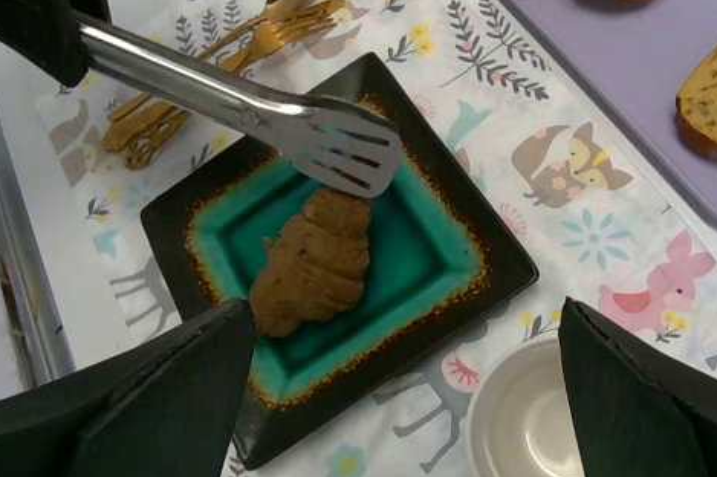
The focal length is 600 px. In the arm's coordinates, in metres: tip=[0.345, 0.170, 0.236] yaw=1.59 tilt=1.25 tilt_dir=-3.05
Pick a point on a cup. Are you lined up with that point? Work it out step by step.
Cup: at (538, 445)
Where the gripper would land if lowered straight down: (477, 380)
Offset right in the picture ~ 0.024 m
Offset up in the picture ~ -0.025 m
Picture right, in the arm's axes = (cos(yaw), sin(yaw)) = (cos(1.59), sin(1.59)) = (-0.019, 1.000)
Picture up, in the arm's axes = (-sin(yaw), cos(yaw)) = (-1.000, -0.019)
Move = offset right * picture right + offset up * picture up = 0.024 * (-0.019, 1.000) + (-0.025) * (-1.000, -0.019) = (0.025, 0.024) m
Goal = tip + move = (0.345, 0.170) + (0.025, 0.024) = (0.370, 0.194) m
Distance to move = sqrt(0.025**2 + 0.024**2) = 0.035 m
Lined up (within 0.02 m)? 0.035 >= 0.02, so no
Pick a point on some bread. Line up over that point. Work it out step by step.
Bread: at (312, 262)
Where the gripper would land if lowered straight down: (477, 380)
Offset right in the picture ~ -0.102 m
Offset up in the picture ~ 0.076 m
Picture right, in the arm's axes = (cos(yaw), sin(yaw)) = (cos(1.59), sin(1.59)) = (-0.019, 1.000)
Picture up, in the arm's axes = (-sin(yaw), cos(yaw)) = (-1.000, -0.019)
Move = offset right * picture right + offset up * picture up = -0.102 * (-0.019, 1.000) + 0.076 * (-1.000, -0.019) = (-0.074, -0.103) m
Goal = tip + move = (0.345, 0.170) + (-0.074, -0.103) = (0.271, 0.067) m
Distance to move = sqrt((-0.074)**2 + (-0.103)**2) = 0.127 m
Lined up before moving (within 0.02 m)? 0.127 >= 0.02, so no
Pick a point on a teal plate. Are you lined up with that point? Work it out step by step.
Teal plate: at (431, 231)
Where the gripper would land if lowered straight down: (477, 380)
Offset right in the picture ~ -0.040 m
Offset up in the picture ~ 0.106 m
Picture right, in the arm's axes = (cos(yaw), sin(yaw)) = (cos(1.59), sin(1.59)) = (-0.019, 1.000)
Picture up, in the arm's axes = (-sin(yaw), cos(yaw)) = (-1.000, -0.019)
Move = offset right * picture right + offset up * picture up = -0.040 * (-0.019, 1.000) + 0.106 * (-1.000, -0.019) = (-0.105, -0.042) m
Goal = tip + move = (0.345, 0.170) + (-0.105, -0.042) = (0.240, 0.128) m
Distance to move = sqrt((-0.105)**2 + (-0.042)**2) = 0.113 m
Lined up (within 0.02 m)? 0.113 >= 0.02, so no
